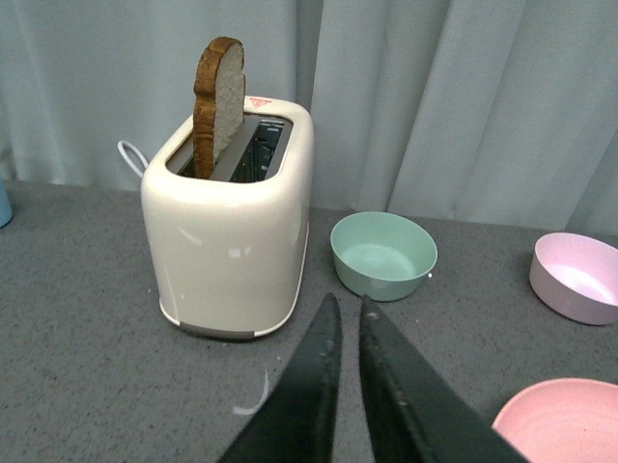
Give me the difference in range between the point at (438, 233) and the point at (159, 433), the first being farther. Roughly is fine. around 24 cm
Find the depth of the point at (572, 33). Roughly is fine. around 41 cm
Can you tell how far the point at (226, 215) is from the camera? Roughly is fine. around 28 cm
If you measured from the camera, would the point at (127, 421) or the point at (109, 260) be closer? the point at (127, 421)
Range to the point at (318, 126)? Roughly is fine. around 48 cm
